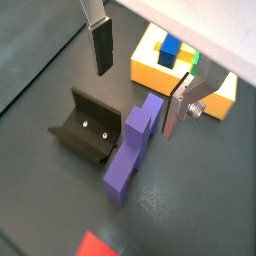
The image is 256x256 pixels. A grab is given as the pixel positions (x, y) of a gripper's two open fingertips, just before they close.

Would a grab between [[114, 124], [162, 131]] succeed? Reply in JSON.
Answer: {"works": true}

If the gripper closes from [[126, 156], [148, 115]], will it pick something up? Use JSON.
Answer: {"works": true}

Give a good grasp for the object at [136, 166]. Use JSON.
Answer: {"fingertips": [[115, 128], [158, 146]]}

